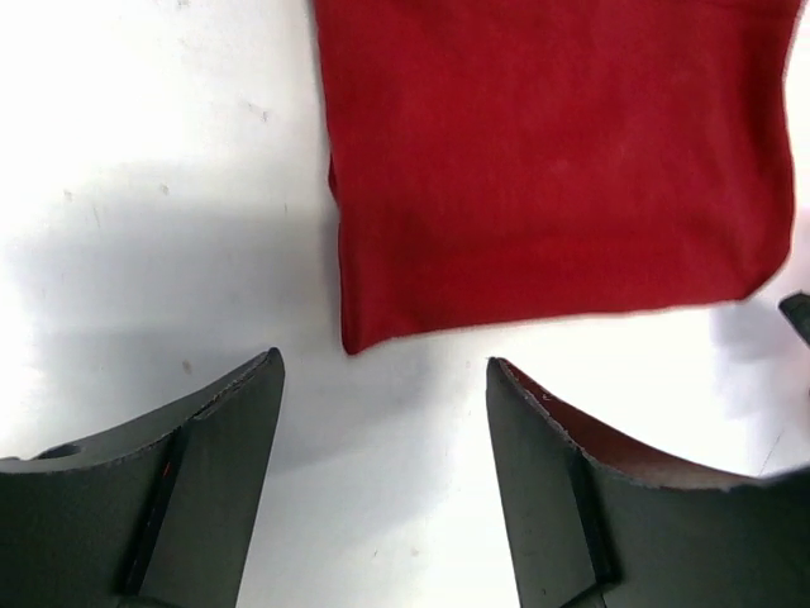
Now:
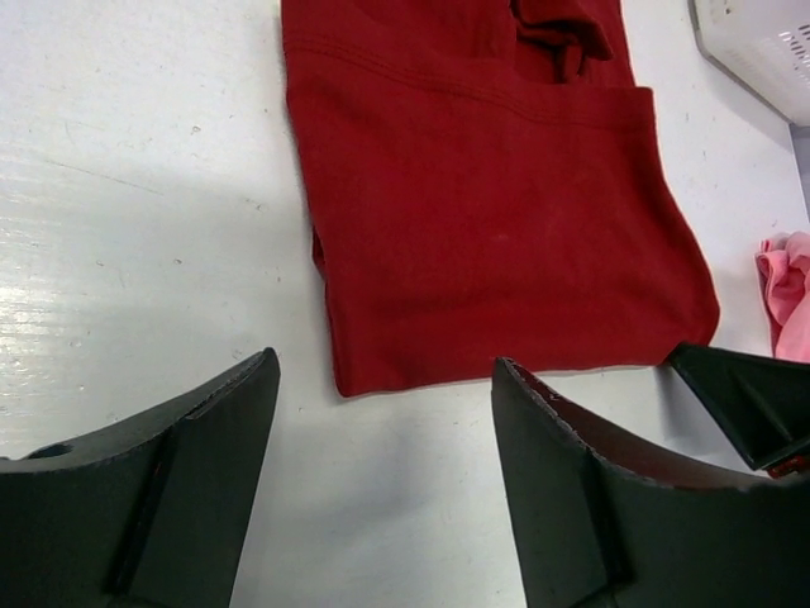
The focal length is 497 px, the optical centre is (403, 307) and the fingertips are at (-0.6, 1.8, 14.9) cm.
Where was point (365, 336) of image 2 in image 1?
[379, 288]
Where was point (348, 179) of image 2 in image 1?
[379, 90]
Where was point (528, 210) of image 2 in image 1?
[601, 126]
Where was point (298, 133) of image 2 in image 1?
[320, 18]
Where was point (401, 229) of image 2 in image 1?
[438, 156]
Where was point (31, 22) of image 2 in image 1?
out of view
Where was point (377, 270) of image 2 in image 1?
[402, 209]
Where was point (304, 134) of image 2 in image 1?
[328, 19]
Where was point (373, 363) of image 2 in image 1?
[385, 318]
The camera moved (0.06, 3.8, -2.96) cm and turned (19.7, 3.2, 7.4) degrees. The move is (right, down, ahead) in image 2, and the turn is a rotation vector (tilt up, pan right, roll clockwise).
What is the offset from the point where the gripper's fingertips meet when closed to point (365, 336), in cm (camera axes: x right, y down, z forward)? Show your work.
Same point in image 1: (379, 288)
Lens distortion: small
Corrected for the turn = (379, 288) rotated by (-19.7, -3.2, -7.4) degrees = (358, 469)
Parallax in y = 469 − 336 = 133 px
Pixels from centre = 469 − 307 = 162 px
Depth = (focal length × move down − pixels from centre × move ahead) / parallax = (497 × 3.8 − 162 × (-2.96)) / 133 = (1888.6 − (-479.52)) / 133 = 2368.12 / 133 = 17.8 cm
Right of the camera = (x − centre x) × depth / focal length = (365 − 403) × 17.8 / 497 = -1.4 cm
Down from the camera = (y − centre y) × depth / focal length = (336 − 307) × 17.8 / 497 = 1.0 cm
Offset = (right, down, depth) − fingertips = (-1.4, 1.0, 17.8) − (-0.6, 1.8, 14.9) = (-0.8, -0.8, 2.9) cm
Between the fingers? no
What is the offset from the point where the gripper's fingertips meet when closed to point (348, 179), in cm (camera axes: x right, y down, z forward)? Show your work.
Same point in image 1: (379, 90)
Lens distortion: small
Corrected for the turn = (379, 90) rotated by (-19.7, -3.2, -7.4) degrees = (339, 278)
Parallax in y = 278 − 179 = 99 px
Pixels from centre = 278 − 307 = -29 px
Depth = (focal length × move down − pixels from centre × move ahead) / parallax = (497 × 3.8 − (-29) × (-2.96)) / 99 = (1888.6 − 85.84) / 99 = 1802.76 / 99 = 18.2 cm
Right of the camera = (x − centre x) × depth / focal length = (348 − 403) × 18.2 / 497 = -2.0 cm
Down from the camera = (y − centre y) × depth / focal length = (179 − 307) × 18.2 / 497 = -4.7 cm
Offset = (right, down, depth) − fingertips = (-2.0, -4.7, 18.2) − (-0.6, 1.8, 14.9) = (-1.4, -6.5, 3.3) cm
Between the fingers? no
